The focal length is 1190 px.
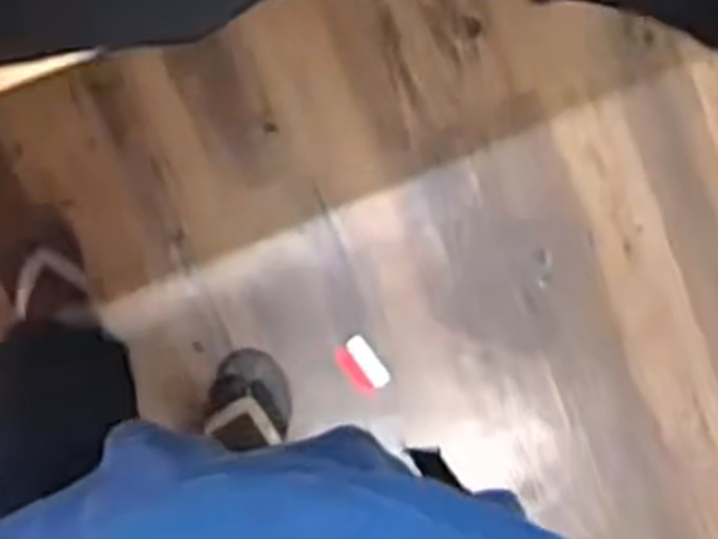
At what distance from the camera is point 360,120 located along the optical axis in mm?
1646

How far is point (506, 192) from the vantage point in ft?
5.500

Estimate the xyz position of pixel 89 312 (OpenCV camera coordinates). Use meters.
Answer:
(-0.346, 0.056, 1.533)

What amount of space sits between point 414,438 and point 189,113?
0.528 m

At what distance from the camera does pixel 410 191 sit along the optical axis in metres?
1.661

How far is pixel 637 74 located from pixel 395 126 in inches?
13.90

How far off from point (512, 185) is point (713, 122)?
31.5 centimetres

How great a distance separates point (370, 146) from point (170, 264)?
0.316 m

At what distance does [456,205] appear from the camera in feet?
5.469

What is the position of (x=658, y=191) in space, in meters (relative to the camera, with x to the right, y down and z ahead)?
(0.426, -0.111, 1.713)

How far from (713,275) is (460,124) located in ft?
1.420

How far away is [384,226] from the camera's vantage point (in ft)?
5.395

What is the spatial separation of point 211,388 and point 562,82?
0.642m

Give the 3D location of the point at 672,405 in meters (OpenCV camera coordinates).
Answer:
(0.457, 0.198, 1.730)

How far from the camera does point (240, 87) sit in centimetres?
161.7

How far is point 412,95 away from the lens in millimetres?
1654

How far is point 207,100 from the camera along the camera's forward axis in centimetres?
161.0

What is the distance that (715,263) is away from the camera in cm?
173.3
